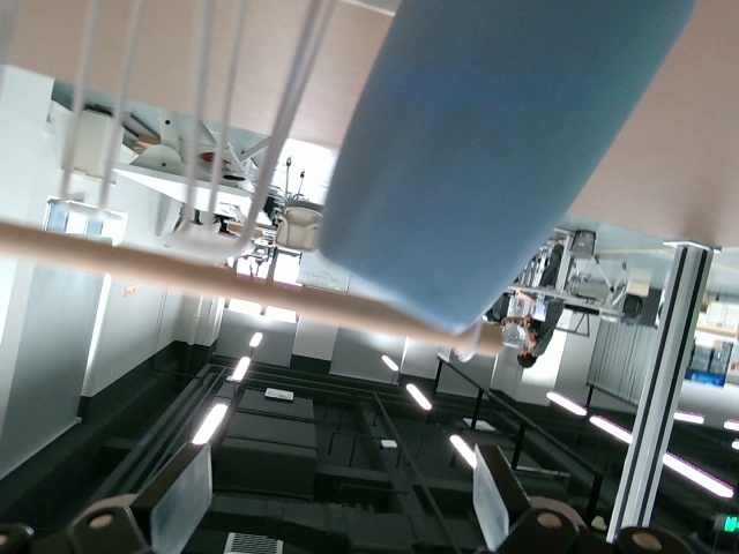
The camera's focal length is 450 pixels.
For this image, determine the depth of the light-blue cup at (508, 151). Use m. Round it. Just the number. 0.12
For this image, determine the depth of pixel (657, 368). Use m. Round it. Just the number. 0.72
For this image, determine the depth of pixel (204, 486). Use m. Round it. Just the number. 0.14
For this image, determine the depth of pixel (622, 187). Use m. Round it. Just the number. 0.49
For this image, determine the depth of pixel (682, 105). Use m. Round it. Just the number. 0.28
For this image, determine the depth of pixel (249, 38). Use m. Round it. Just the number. 0.32
